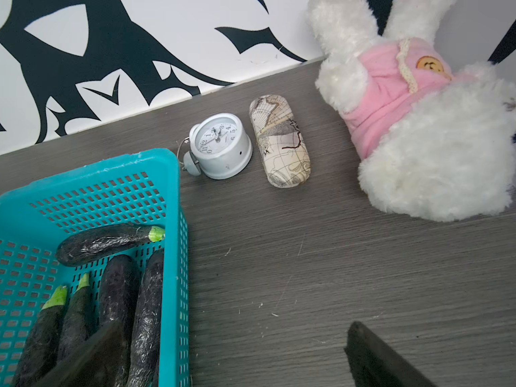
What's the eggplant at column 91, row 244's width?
About 37mm
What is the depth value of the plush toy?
About 196mm
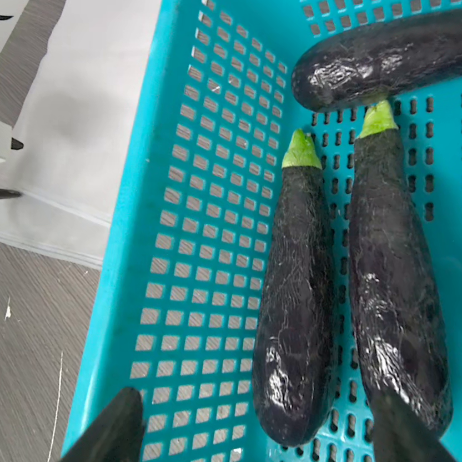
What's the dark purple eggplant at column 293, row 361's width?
About 35mm
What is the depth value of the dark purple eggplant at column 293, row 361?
About 176mm
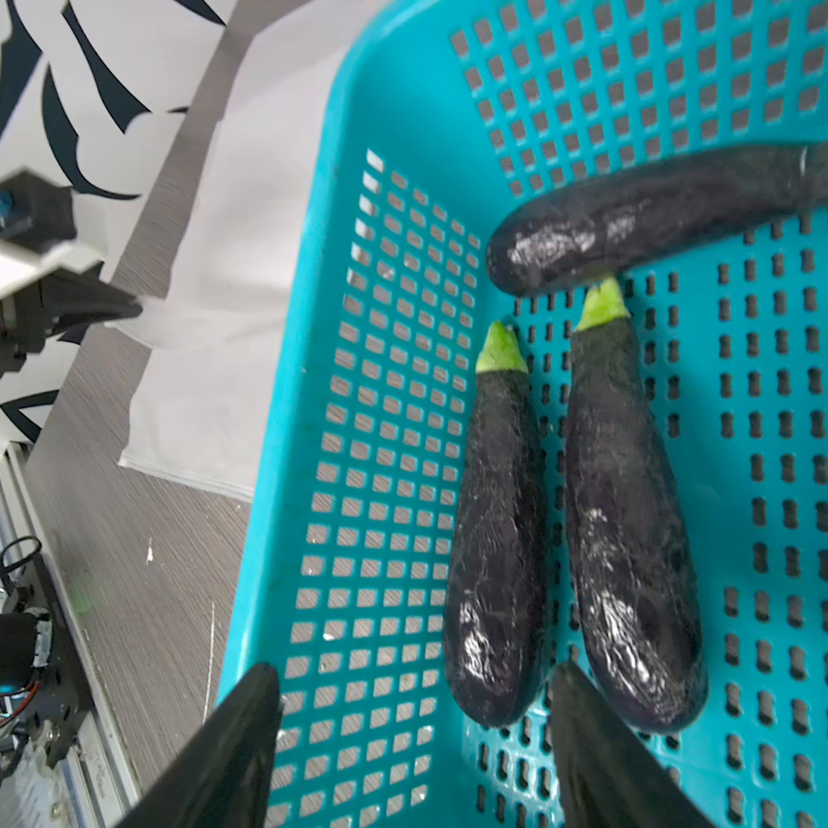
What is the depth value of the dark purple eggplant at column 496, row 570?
About 175mm
